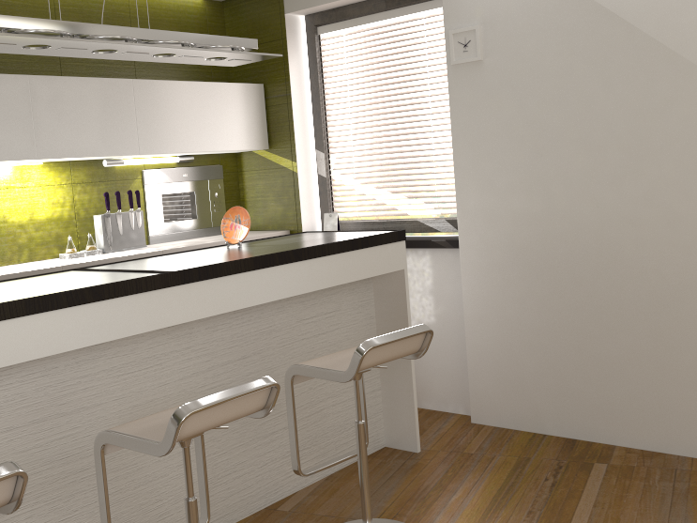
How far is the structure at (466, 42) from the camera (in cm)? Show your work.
Edge pixels: (466, 28), (466, 62)
Real size ≈ 18.1 cm
Size in pixels = 62 - 28 = 34 px
Focal length ≈ 830 px
Distance = focal length · real size / size in pixels = 830 · 18.1 / 34 = 441.9 cm
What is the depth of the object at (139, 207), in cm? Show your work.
Edge pixels: (136, 190), (140, 228)
Real size ≈ 23.0 cm
Size in pixels = √((140 - 136)² + (228 - 190)²) = 38 px
Distance = focal length · real size / size in pixels = 830 · 23.0 / 38 = 502.4 cm
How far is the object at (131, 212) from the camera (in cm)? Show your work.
Edge pixels: (129, 189), (133, 230)
Real size ≈ 24.6 cm
Size in pixels = √((133 - 129)² + (230 - 189)²) = 41 px
Distance = focal length · real size / size in pixels = 830 · 24.6 / 41 = 498.0 cm
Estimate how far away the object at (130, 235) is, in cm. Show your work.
Edge pixels: (94, 232), (145, 232)
Real size ≈ 29.8 cm
Size in pixels = 145 - 94 = 51 px
Distance = focal length · real size / size in pixels = 830 · 29.8 / 51 = 485.0 cm
